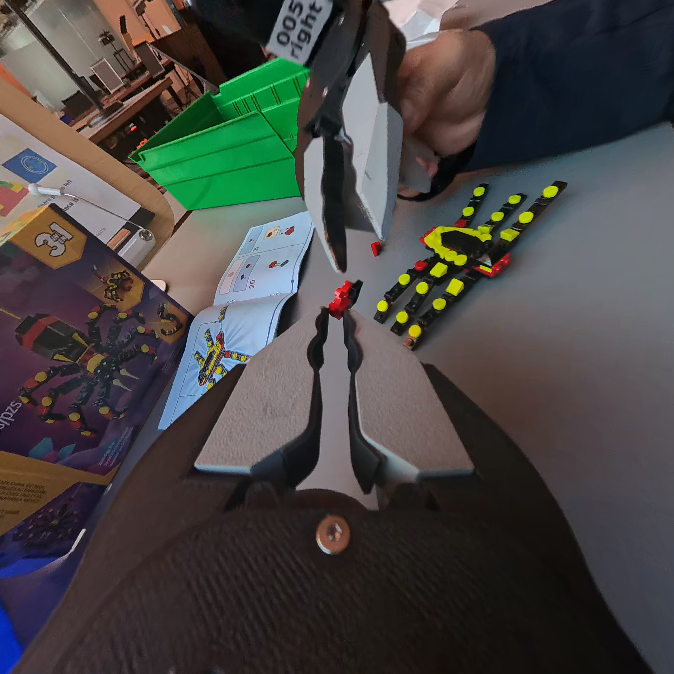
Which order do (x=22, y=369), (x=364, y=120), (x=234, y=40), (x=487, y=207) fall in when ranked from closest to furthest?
(x=364, y=120) → (x=22, y=369) → (x=487, y=207) → (x=234, y=40)

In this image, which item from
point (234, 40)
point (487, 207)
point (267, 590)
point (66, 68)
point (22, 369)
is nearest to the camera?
point (267, 590)

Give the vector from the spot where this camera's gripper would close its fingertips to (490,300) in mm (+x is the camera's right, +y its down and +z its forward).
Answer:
(103, -10, 36)

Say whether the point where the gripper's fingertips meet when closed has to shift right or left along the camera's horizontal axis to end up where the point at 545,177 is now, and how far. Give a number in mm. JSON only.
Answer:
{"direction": "right", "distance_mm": 171}

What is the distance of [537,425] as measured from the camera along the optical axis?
141mm

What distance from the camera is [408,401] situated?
8.1 cm

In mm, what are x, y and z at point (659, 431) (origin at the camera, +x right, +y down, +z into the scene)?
(141, 41, 124)

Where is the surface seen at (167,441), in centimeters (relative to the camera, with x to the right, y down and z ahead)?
(-4.2, 2.6, 7.0)

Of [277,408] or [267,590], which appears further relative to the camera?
[277,408]

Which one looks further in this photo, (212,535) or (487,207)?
(487,207)

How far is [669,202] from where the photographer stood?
18.0cm

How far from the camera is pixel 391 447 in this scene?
69 millimetres

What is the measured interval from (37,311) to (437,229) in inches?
10.99

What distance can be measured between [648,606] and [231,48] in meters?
1.110

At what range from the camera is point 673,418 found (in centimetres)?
12.4

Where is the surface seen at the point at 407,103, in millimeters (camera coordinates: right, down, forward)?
(42, -140, 169)

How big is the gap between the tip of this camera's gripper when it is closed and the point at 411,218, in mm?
165

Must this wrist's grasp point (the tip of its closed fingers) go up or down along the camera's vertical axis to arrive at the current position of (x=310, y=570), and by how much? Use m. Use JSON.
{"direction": "down", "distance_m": 0.053}

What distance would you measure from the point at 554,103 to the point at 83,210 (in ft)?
1.387

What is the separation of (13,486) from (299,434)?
0.224 m

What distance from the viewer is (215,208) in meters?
0.461

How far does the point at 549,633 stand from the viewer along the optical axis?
0.040 meters

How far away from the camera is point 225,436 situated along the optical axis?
71 millimetres

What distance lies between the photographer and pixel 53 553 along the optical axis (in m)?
0.191

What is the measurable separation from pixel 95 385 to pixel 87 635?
0.738 feet

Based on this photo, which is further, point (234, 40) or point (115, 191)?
point (234, 40)

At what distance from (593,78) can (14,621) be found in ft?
1.766
